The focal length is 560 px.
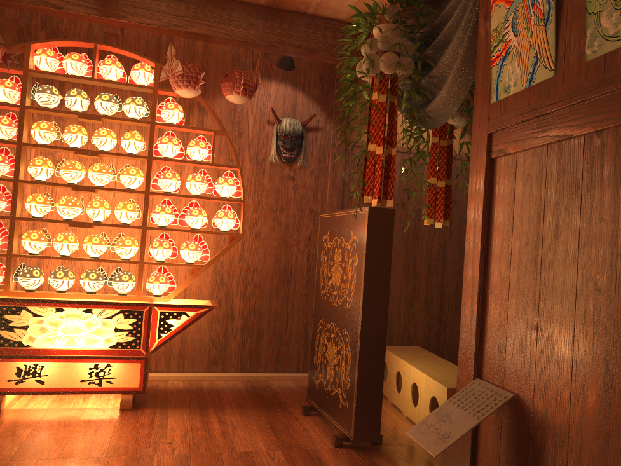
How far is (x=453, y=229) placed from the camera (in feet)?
15.6

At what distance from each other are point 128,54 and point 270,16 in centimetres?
93

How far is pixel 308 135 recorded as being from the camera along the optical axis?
4489 millimetres

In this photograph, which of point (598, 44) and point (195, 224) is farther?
point (195, 224)

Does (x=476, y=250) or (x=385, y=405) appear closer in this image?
(x=476, y=250)

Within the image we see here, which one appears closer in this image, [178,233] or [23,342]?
[23,342]

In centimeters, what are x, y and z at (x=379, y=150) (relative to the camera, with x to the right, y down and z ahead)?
(37, -44, 298)

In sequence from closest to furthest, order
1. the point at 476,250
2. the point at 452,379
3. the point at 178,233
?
1. the point at 476,250
2. the point at 452,379
3. the point at 178,233

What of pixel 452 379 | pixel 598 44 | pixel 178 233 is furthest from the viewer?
pixel 178 233

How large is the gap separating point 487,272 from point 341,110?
2.71 metres

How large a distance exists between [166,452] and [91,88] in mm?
2663

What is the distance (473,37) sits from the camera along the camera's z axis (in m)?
2.46

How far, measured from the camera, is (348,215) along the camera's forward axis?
10.3 feet

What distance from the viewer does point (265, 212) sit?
4.40 m

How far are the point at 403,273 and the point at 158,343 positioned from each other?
2.09 m

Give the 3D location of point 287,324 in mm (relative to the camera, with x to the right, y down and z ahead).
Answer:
(-177, 718, 4427)

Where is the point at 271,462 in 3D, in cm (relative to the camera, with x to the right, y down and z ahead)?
(-18, 108, 265)

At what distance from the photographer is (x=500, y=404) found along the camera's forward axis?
1.87 m

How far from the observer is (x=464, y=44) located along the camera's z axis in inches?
97.9

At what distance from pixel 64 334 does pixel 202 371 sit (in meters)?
1.19

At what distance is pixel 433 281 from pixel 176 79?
2625 millimetres

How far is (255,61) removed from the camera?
4402mm

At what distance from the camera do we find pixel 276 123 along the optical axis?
4.38 metres
